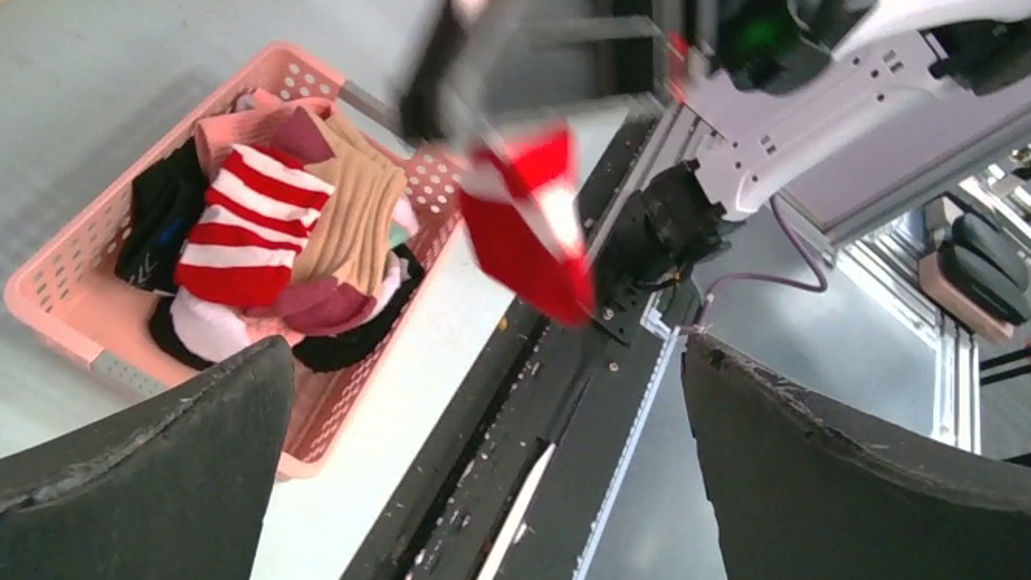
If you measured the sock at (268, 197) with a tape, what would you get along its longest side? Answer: 11.3cm.
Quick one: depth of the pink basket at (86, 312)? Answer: 45.3cm.
